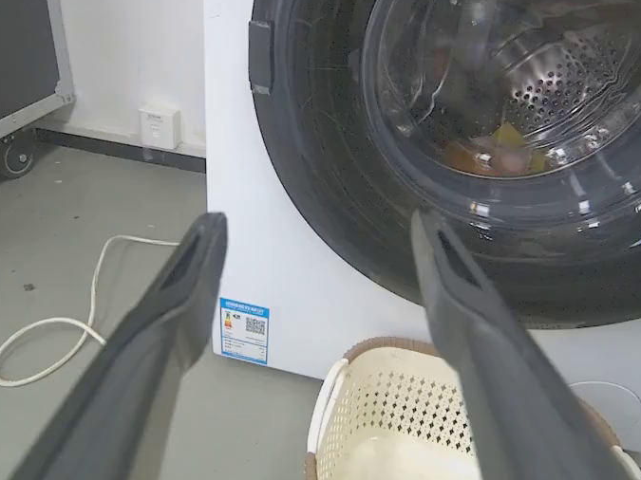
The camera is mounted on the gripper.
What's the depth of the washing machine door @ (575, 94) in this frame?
415 millimetres
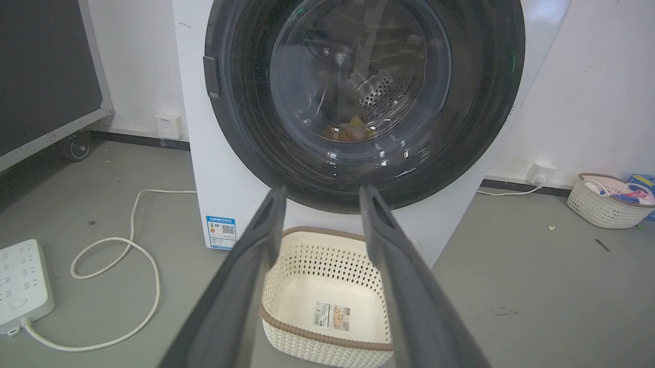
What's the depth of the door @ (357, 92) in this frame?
473 millimetres
